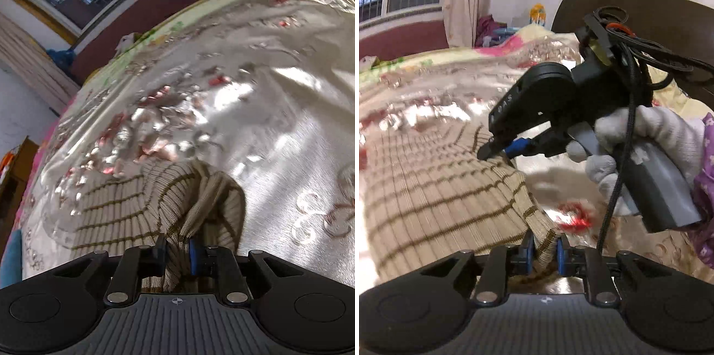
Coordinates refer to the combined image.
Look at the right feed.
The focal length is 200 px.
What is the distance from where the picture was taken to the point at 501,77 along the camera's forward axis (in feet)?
1.838

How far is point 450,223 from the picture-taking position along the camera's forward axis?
5.81 inches

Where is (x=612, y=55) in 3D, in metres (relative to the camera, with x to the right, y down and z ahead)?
(0.046, -0.077, 0.104)

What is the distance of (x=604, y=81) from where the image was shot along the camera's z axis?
0.415ft

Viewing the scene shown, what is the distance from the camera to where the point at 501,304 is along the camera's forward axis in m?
0.055

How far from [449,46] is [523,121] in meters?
1.998

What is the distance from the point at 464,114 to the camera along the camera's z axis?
36.7cm

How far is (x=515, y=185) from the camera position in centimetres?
19.2

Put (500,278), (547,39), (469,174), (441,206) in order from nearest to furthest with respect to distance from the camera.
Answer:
(500,278) < (441,206) < (469,174) < (547,39)

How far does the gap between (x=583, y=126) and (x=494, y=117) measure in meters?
0.074

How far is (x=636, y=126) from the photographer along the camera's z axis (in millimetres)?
117

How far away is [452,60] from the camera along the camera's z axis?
2.456 feet

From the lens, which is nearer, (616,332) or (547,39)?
(616,332)

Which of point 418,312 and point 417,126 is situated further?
point 417,126

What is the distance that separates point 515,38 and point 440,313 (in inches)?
53.20

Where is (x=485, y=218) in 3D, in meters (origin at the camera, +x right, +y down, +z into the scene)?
(-0.041, 0.033, 0.160)

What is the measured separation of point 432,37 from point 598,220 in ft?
6.843
